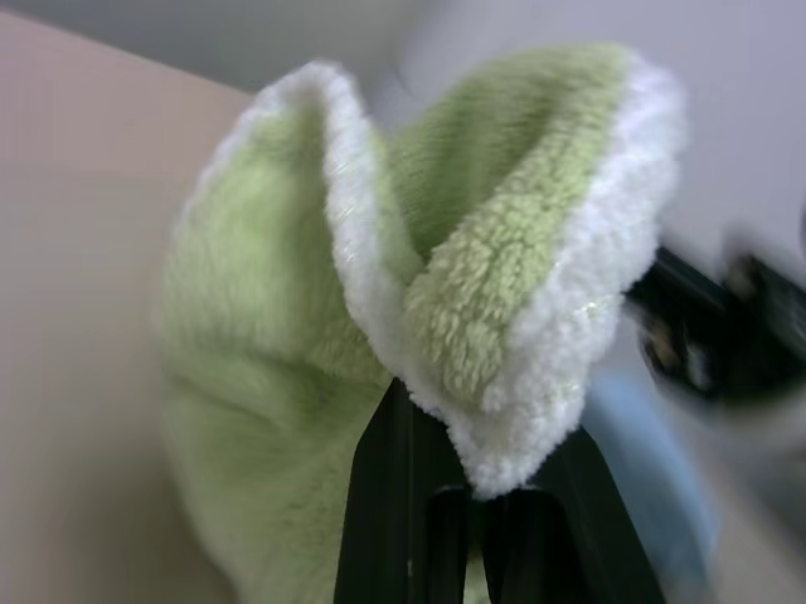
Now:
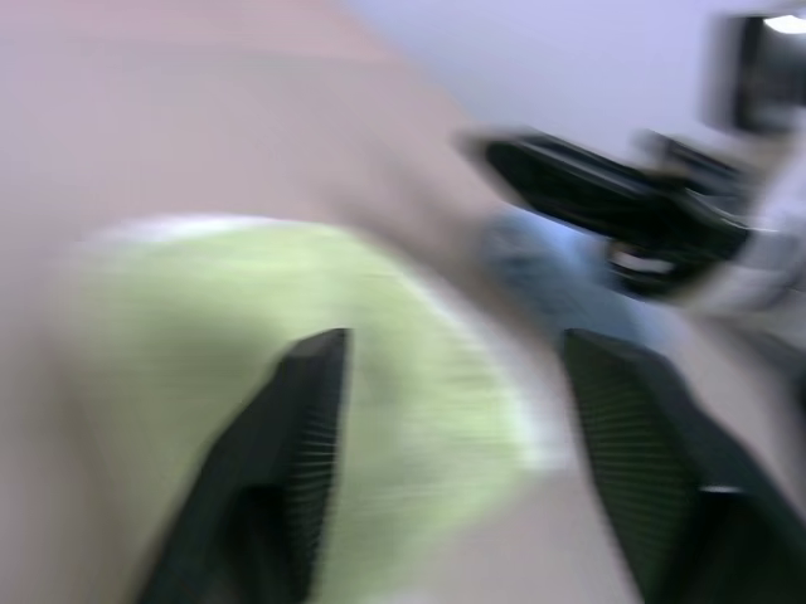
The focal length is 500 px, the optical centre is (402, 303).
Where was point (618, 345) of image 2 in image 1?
on the gripper
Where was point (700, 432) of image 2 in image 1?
on the gripper
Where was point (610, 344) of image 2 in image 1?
on the gripper
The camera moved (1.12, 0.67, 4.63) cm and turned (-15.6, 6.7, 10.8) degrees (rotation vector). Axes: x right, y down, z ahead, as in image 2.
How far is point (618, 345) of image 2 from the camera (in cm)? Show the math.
Same point in image 1: it moves with the camera, so can't triangulate
Estimated depth ≈ 8.7 cm
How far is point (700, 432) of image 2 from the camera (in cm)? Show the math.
Same point in image 1: it moves with the camera, so can't triangulate
Estimated depth ≈ 6.6 cm
